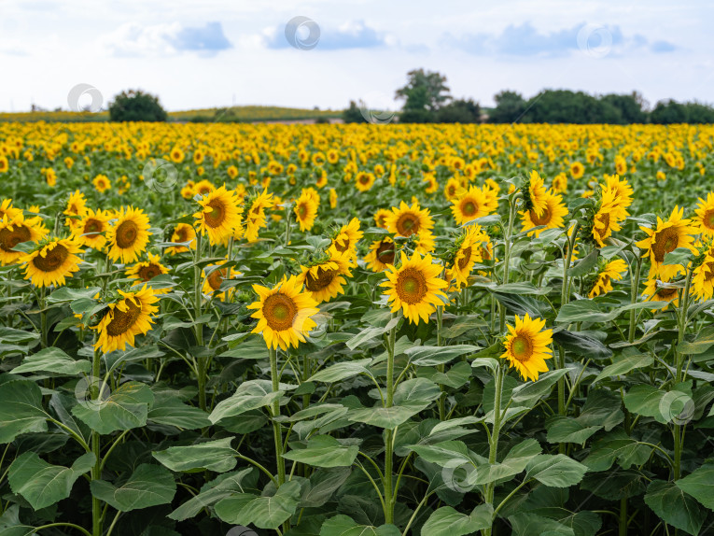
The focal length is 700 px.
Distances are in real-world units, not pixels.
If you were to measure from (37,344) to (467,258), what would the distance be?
1.82 m

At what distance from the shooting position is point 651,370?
250 centimetres

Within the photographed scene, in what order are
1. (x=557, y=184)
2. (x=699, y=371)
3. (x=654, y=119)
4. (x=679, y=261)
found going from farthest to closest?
(x=654, y=119) → (x=557, y=184) → (x=699, y=371) → (x=679, y=261)

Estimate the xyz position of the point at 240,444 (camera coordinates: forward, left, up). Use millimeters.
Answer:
(2715, 452, -685)

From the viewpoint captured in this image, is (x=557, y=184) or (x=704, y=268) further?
(x=557, y=184)

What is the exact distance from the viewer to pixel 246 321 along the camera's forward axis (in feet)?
9.29

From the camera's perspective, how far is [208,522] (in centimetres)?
248

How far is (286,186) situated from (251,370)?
7.08 meters

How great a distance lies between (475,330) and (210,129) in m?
19.5

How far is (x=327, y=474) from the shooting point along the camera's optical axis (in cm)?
236

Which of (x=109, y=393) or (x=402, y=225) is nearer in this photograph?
(x=109, y=393)

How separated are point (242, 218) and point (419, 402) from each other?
1.36 m

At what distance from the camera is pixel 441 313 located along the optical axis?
263cm

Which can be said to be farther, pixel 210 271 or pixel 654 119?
pixel 654 119

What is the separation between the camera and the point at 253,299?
2.83 meters

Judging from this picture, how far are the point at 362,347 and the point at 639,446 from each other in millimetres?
992

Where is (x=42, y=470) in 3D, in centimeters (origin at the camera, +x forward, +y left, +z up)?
(221, 99, -64)

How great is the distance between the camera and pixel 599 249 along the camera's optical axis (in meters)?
2.56

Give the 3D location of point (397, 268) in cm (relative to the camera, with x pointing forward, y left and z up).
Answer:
(226, -13, 0)

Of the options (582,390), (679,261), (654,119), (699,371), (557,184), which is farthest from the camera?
(654,119)

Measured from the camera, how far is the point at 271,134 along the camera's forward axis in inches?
839

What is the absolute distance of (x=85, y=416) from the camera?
2150 millimetres

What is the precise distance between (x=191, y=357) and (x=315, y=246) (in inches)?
35.3
